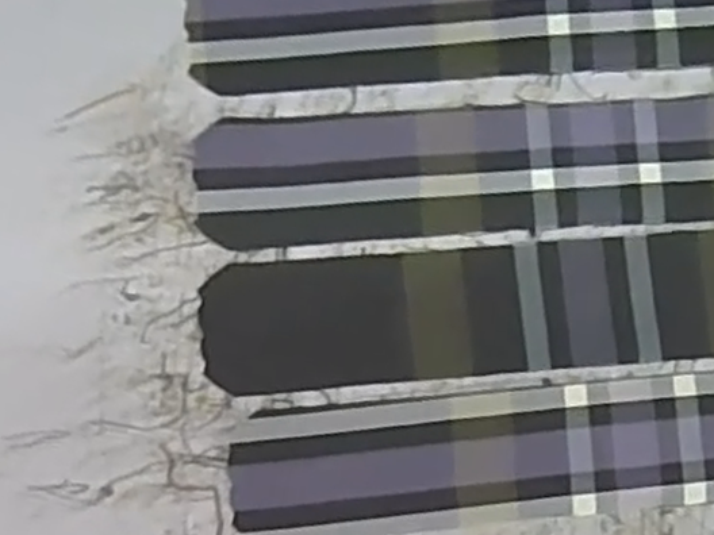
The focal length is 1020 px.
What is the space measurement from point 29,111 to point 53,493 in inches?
3.59

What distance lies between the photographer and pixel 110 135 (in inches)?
10.21

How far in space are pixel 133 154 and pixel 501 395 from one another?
10.7cm

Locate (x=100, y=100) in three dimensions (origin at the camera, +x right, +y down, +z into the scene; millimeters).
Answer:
(-61, -40, 260)

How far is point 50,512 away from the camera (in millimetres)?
245

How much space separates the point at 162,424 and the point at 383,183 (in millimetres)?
78

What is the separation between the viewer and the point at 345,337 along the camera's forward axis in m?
0.249

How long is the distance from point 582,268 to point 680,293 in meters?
0.026

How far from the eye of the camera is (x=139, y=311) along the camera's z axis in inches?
9.93

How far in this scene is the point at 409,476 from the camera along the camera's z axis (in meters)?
0.243

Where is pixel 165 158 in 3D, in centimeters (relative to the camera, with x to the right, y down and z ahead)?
(-4.6, -2.6, 25.8)

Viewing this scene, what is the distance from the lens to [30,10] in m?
0.262

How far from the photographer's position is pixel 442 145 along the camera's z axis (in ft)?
0.828

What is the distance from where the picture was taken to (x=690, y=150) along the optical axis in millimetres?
250

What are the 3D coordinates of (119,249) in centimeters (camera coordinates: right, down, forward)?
(-5.6, -0.4, 25.4)

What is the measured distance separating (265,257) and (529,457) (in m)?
0.080

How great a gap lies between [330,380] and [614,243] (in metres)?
0.078

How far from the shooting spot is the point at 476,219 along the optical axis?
250 mm
